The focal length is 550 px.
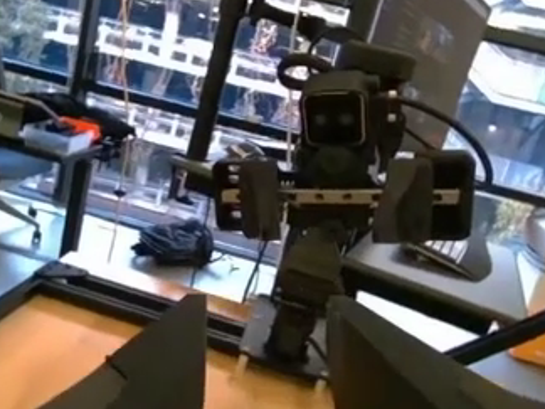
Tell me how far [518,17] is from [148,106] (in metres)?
2.354

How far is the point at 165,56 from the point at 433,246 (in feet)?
8.786

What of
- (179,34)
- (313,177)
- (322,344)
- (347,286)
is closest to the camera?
(313,177)

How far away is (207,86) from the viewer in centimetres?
126.4

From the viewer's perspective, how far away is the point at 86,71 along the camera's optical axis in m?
3.519

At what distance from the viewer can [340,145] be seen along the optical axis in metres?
0.433

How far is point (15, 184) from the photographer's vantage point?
10.462 feet

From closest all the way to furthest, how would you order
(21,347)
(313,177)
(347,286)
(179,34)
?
(313,177)
(21,347)
(347,286)
(179,34)

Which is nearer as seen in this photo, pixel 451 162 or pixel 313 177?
pixel 451 162

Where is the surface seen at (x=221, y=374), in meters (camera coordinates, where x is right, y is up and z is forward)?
(-0.069, -0.224, 0.707)

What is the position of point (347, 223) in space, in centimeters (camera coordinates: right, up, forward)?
(5.6, -1.5, 42.8)

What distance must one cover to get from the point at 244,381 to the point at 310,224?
0.359 m

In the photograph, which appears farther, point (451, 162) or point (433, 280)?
point (433, 280)

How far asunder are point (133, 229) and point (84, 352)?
288.2 cm

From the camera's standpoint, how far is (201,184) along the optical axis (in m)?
1.243

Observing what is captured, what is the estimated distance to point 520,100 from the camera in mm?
3607

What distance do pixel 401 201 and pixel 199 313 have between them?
30.4cm

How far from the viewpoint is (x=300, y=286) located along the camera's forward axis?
28.30 inches

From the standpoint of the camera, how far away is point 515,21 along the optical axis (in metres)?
3.504

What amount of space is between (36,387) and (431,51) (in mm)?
1015

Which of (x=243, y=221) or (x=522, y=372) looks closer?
(x=243, y=221)

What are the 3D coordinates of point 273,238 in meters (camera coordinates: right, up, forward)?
(0.000, -0.026, 0.416)

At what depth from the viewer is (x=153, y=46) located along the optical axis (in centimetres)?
348.8
